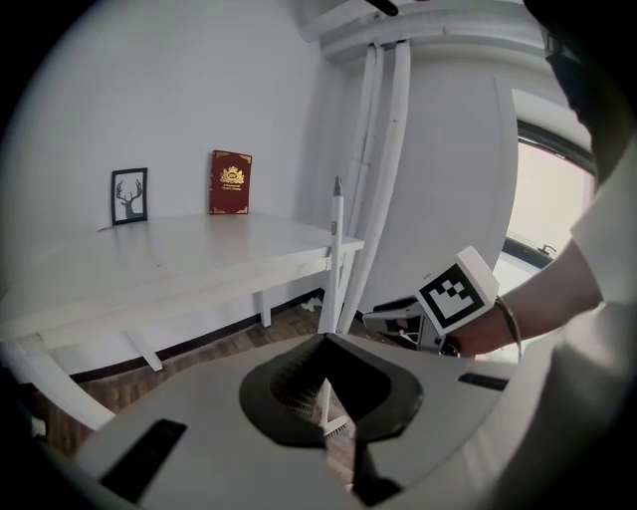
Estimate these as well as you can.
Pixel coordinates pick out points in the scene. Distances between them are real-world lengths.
Euclidean the point at [269, 222]–the point at [302, 295]: 84.1 cm
Euclidean the point at [268, 336]–the point at [419, 165]: 136.2 cm
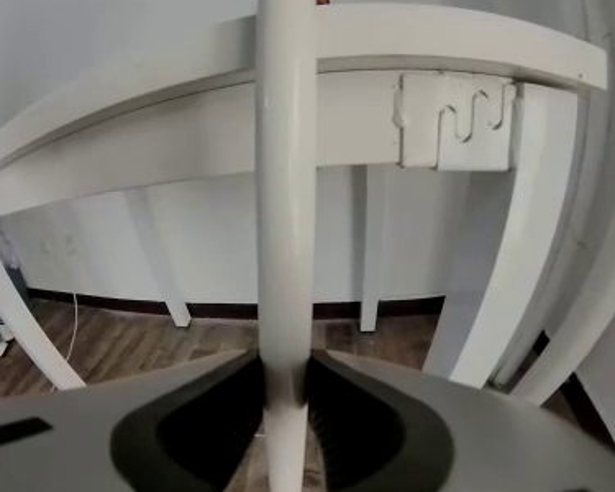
Euclidean the double hook near [461, 118]–the point at [502, 368]: 81.5 cm
Euclidean the point at [481, 156]–the point at [187, 330]: 105.0 cm
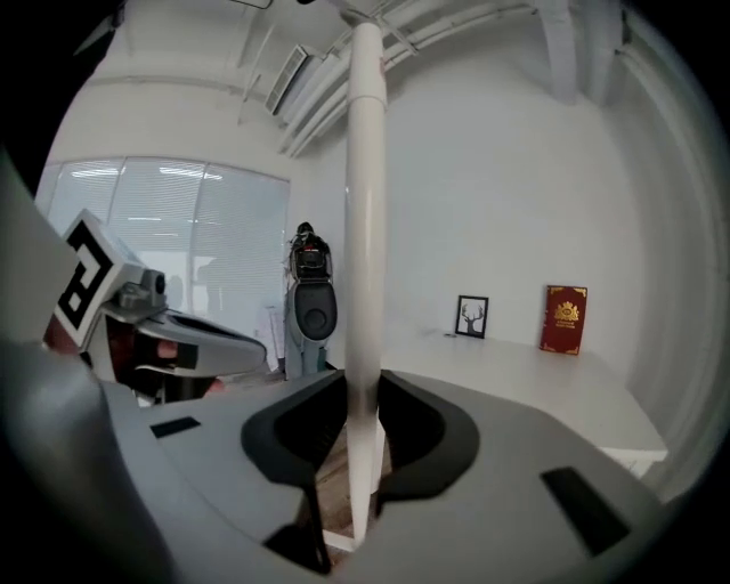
Euclidean the point at [311, 186]–the broom near [365, 229]: 247.5 cm
Euclidean the point at [419, 322]–the point at [280, 215]: 202.7 cm
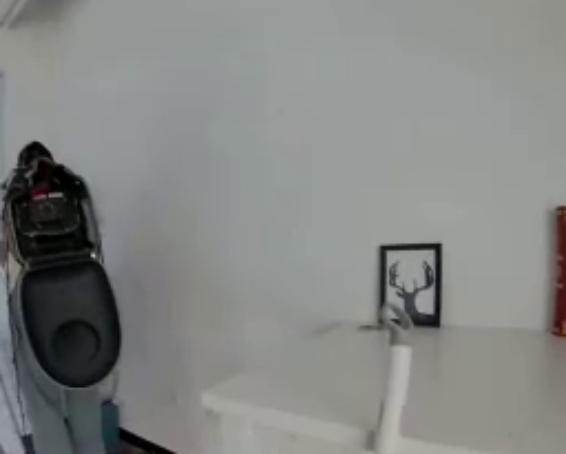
Euclidean the point at [246, 335]–the point at [129, 83]: 119.9 cm
Euclidean the point at [454, 171]–the point at [228, 78]: 75.1 cm
